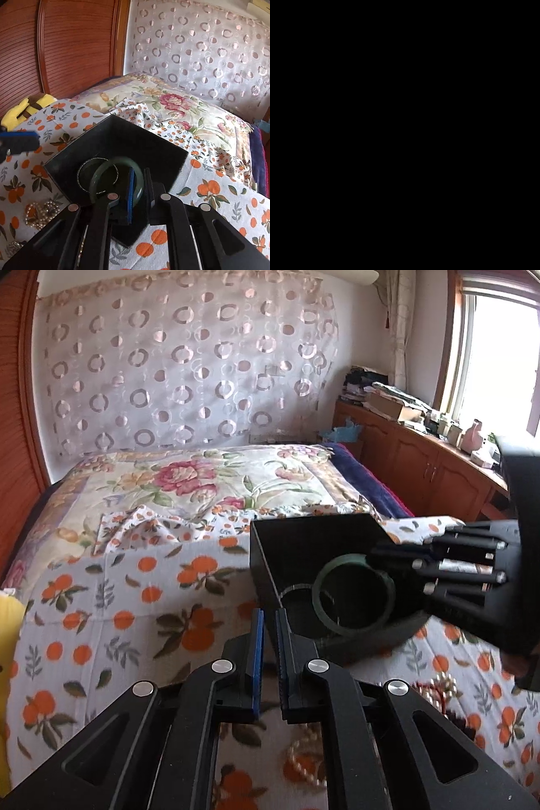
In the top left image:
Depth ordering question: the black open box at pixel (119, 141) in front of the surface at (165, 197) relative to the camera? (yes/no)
no
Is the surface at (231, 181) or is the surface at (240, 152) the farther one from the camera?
the surface at (240, 152)
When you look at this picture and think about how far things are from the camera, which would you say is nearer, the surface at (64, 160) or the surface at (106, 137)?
the surface at (64, 160)
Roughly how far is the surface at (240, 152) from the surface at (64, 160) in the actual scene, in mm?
approximately 907 mm
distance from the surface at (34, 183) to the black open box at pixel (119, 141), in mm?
approximately 167 mm
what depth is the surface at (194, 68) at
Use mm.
approximately 1527 mm
